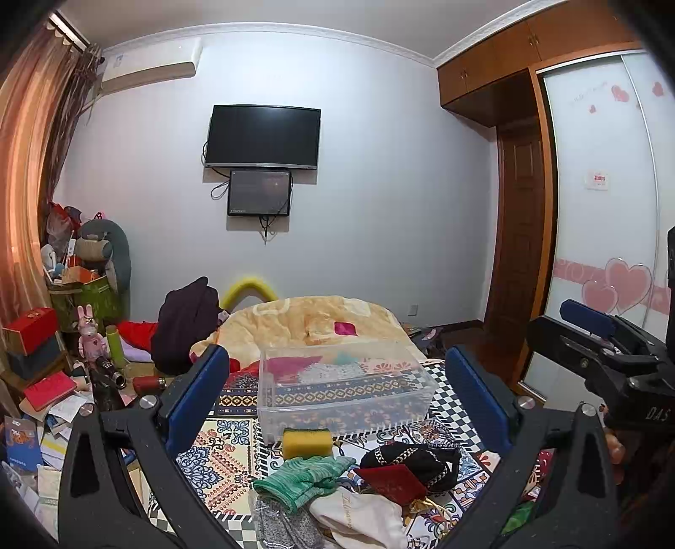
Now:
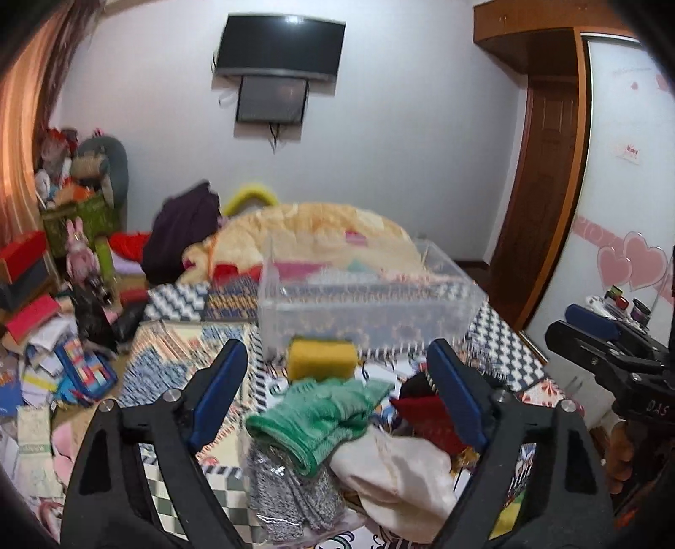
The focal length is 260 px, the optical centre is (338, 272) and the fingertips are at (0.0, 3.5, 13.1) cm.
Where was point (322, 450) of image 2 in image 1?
[301, 500]
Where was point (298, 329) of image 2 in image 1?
[290, 422]
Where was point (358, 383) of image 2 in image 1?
[331, 459]
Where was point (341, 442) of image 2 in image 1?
[315, 496]
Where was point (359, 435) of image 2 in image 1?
[330, 492]
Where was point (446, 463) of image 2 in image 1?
[397, 511]
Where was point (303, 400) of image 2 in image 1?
[290, 471]
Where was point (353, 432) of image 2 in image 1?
[325, 490]
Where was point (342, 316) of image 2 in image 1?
[324, 411]
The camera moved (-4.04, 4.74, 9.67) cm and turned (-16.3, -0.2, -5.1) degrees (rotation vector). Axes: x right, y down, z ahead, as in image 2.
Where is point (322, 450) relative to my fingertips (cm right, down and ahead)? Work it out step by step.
Match in image 1: (301, 500)
Lens distortion: too large to triangulate
Estimated depth: about 12.4 cm
Right of the camera: about -0.9 cm
Down from the camera: about 10.2 cm
Offset = (right, down, depth) - fingertips = (-0.9, 10.2, 12.4) - (0.0, 3.5, 13.1) = (-0.9, 6.7, -0.7) cm
Is that point where the fingertips would close? no
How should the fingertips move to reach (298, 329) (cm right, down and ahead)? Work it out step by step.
Match in image 1: (290, 422)
Lens distortion: too large to triangulate
Estimated depth: about 23.6 cm
Right of the camera = (x - centre x) * depth / focal length = (298 - 338) * 23.6 / 260 = -3.6 cm
Down from the camera = (y - centre y) * depth / focal length = (329 - 272) * 23.6 / 260 = 5.2 cm
Offset = (right, down, depth) - fingertips = (-3.6, 5.2, 23.6) - (0.0, 3.5, 13.1) = (-3.6, 1.7, 10.5) cm
Is that point where the fingertips would close? no
